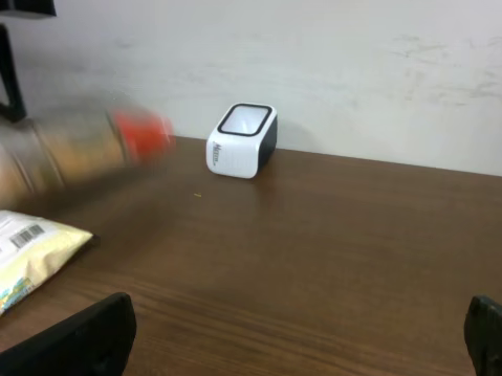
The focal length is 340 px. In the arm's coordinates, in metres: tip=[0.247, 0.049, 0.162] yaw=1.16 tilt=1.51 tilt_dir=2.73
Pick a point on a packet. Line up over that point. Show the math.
Packet: at (21, 245)
Where the gripper would land: below the image
Error right in the image ≈ -0.258 m
Error up in the image ≈ 0.184 m
Image right, in the arm's axes = (cos(yaw), sin(yaw)) = (cos(1.16), sin(1.16)) = (0.399, 0.917)
Image up, in the arm's axes = (-sin(yaw), cos(yaw)) = (-0.917, 0.399)
Move = error right × image right + error up × image up = -0.258 × (0.399, 0.917) + 0.184 × (-0.917, 0.399) = (-0.272, -0.163) m
Target = tip + move = (0.247, 0.049) + (-0.272, -0.163) = (-0.025, -0.114) m
Distance to move = √((-0.272)² + (-0.163)²) = 0.317 m
Lined up before the move (within 0.02 m)? 0.317 ≥ 0.02, so no
